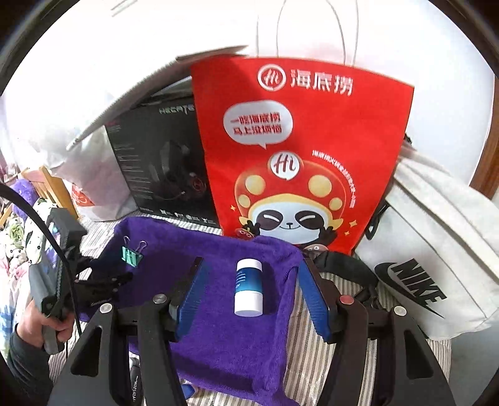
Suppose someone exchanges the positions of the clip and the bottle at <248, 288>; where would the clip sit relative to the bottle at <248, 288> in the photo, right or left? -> right
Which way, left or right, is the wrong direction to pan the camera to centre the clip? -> right
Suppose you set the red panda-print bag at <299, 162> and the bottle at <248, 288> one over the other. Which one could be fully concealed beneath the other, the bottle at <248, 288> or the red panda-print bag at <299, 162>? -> the bottle
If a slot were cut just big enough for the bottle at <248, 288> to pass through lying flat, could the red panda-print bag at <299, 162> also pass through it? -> no
